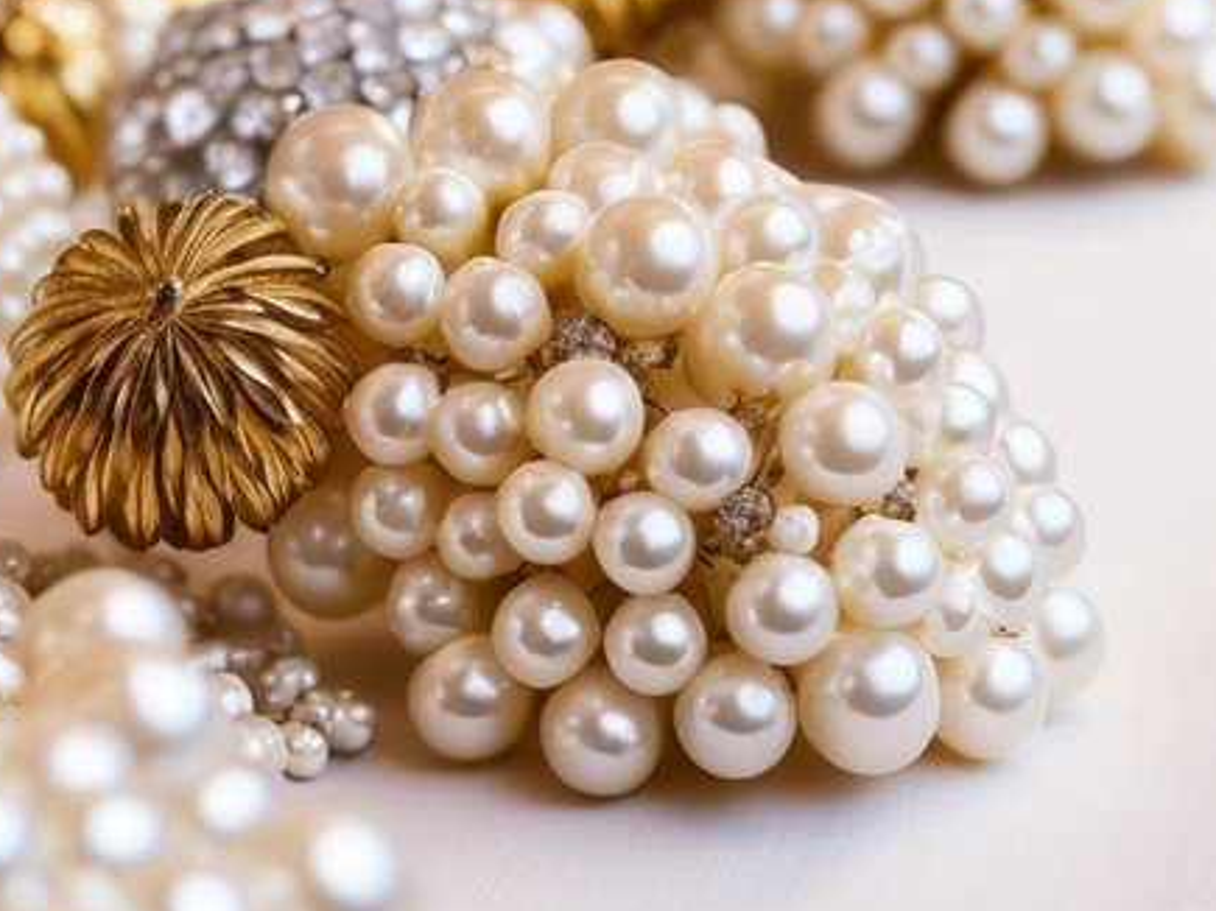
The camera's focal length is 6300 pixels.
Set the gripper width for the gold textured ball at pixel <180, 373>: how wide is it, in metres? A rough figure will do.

0.06 metres wide.

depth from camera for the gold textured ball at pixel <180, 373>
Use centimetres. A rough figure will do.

About 110 centimetres.

